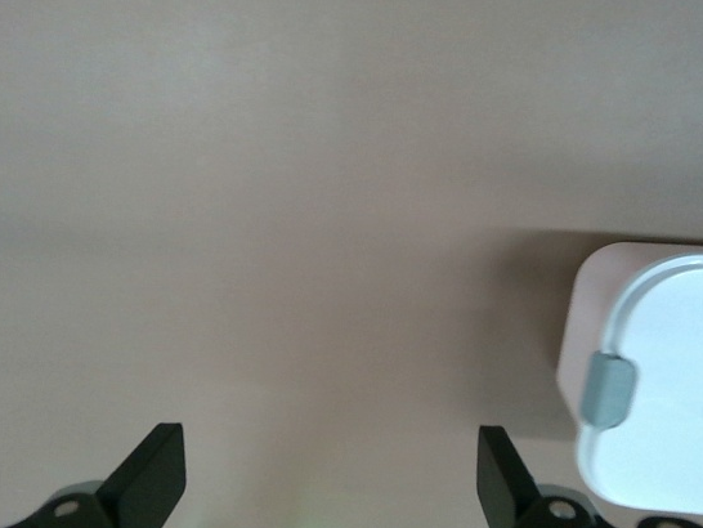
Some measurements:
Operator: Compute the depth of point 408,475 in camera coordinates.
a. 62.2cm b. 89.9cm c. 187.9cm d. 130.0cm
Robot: a
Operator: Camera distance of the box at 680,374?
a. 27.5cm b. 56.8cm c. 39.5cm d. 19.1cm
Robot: c
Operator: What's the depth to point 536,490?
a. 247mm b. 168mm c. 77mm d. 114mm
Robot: d
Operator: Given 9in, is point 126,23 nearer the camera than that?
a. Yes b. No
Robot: b
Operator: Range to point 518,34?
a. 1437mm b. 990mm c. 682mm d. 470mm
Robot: d
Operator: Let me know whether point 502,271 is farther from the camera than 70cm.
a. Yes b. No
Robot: b
